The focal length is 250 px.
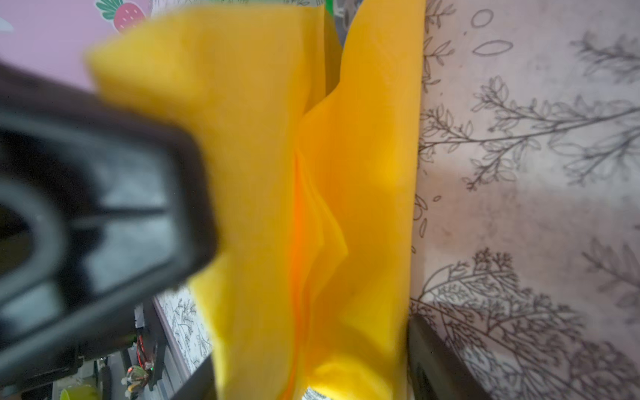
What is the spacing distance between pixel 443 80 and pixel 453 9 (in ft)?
0.079

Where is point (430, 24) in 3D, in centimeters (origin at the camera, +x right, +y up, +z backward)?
(4.3, 6.5, -9.4)

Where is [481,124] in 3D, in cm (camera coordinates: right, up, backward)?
(5.5, 2.4, -8.2)

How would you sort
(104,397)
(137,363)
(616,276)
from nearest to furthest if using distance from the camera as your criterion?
1. (616,276)
2. (137,363)
3. (104,397)

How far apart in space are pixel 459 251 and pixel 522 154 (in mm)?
35

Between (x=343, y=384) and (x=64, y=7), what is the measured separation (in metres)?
0.714

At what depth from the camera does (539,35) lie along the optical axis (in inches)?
2.78

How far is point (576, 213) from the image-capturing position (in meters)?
0.066

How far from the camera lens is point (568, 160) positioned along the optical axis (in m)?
0.067

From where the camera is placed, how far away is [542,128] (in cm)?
7.0

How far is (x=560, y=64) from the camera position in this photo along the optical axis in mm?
67

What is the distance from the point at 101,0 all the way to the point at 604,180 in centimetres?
74.7

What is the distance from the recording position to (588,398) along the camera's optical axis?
65mm

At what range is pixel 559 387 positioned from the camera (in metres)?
0.069

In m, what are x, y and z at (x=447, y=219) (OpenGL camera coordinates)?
(0.046, -0.006, -0.090)

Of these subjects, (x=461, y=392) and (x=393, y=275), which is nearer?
(x=461, y=392)

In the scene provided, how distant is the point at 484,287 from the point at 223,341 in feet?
0.259

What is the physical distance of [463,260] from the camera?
0.283ft

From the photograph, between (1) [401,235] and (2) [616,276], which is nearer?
(2) [616,276]

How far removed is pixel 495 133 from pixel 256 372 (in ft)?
0.322

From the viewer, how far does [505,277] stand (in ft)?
0.254

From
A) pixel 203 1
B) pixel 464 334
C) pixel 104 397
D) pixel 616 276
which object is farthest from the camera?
pixel 104 397
